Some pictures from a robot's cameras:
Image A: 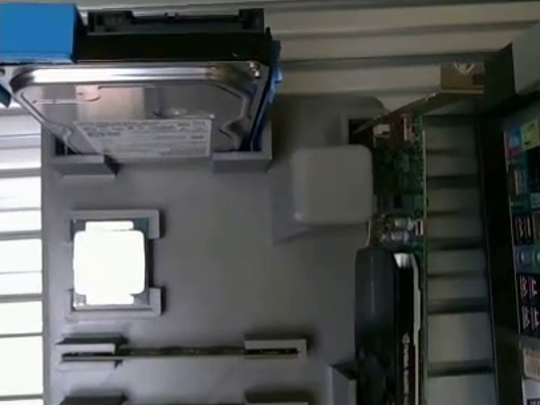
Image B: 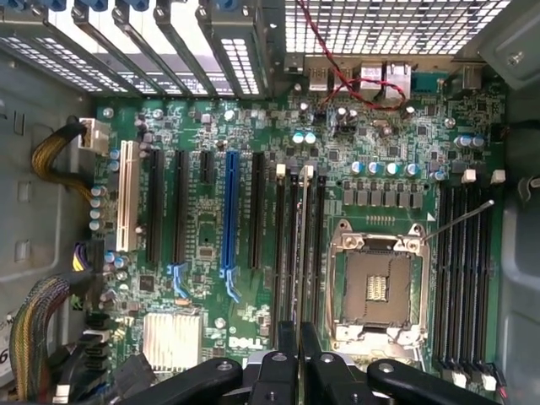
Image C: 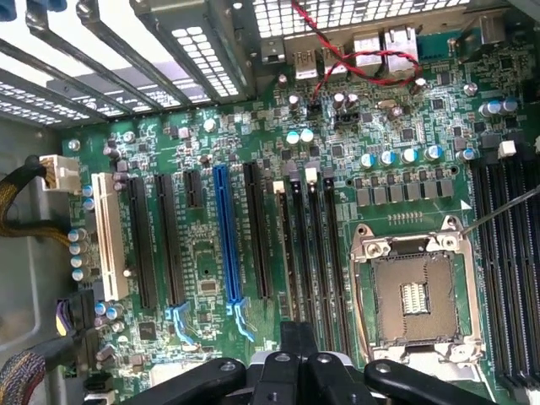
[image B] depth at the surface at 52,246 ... 240 millimeters.
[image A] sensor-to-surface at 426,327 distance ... 257 millimeters.
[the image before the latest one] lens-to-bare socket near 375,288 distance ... 256 millimeters.
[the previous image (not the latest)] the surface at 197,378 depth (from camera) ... 94 millimeters.
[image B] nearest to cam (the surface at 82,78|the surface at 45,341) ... The surface at 45,341.
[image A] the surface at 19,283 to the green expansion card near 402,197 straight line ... 234 millimeters.
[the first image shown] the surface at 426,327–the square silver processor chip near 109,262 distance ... 177 millimeters.
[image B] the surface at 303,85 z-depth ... 260 millimeters.
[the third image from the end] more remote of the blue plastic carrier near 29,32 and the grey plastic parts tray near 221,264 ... The grey plastic parts tray.
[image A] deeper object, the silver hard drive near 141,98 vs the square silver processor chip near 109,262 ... The square silver processor chip.
